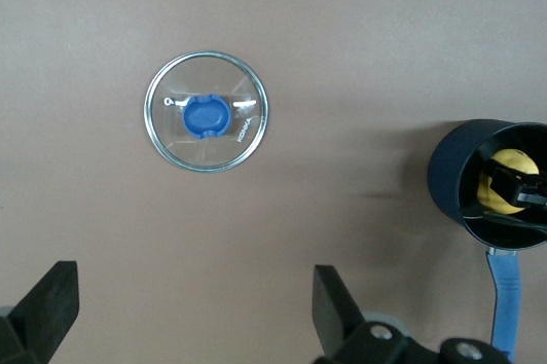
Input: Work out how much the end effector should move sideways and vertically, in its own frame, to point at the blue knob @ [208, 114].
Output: 0.7 centimeters to the left and 6.0 centimeters up
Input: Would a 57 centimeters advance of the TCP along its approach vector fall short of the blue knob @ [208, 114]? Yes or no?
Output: No
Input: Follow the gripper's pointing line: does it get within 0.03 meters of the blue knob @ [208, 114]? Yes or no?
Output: No
